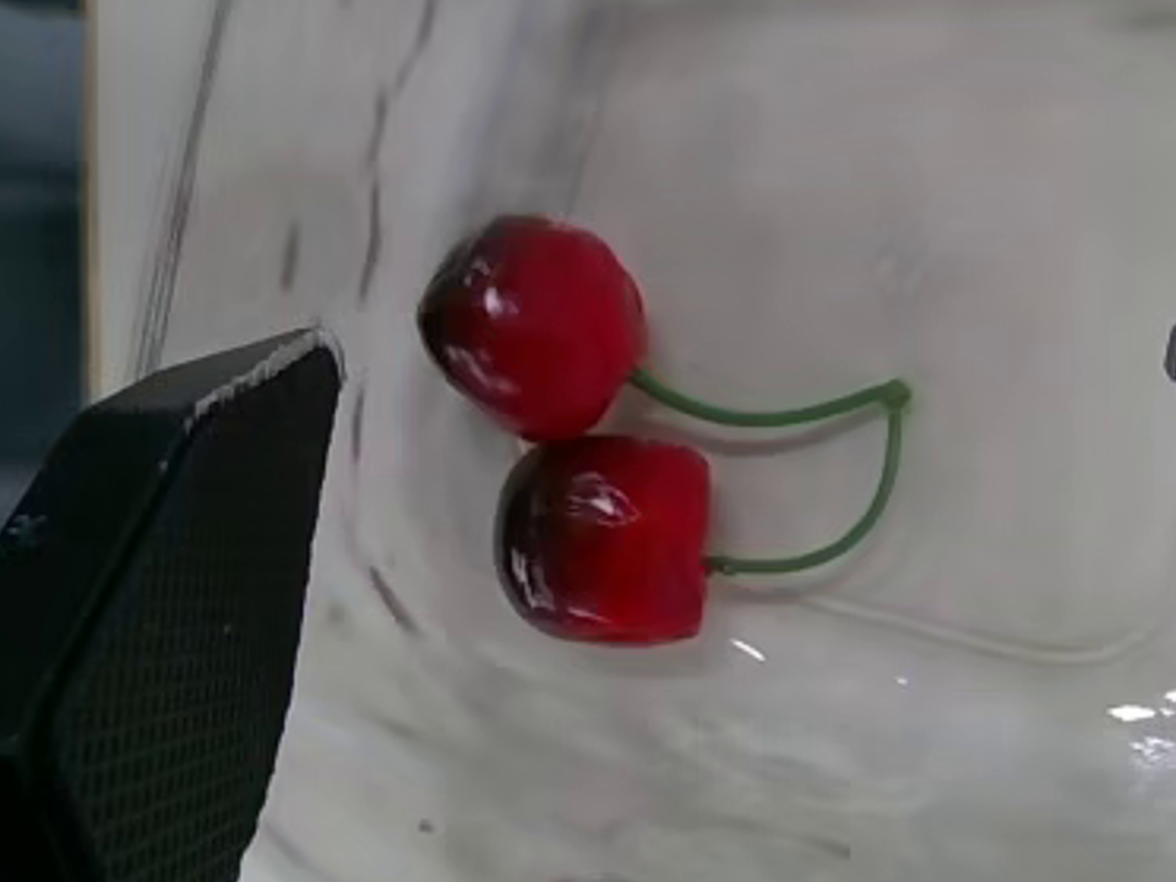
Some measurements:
Looking at this photo, what's the depth of the red cherry @ x=602, y=513, in centimetres? -> 16.5 cm
need width of the red cherry @ x=602, y=513
(Unit: centimetres) -> 2.8 cm
Can you estimate how far the thin stem @ x=896, y=406 is from the red cherry @ x=602, y=513, in centimetres? -> 4.8 cm
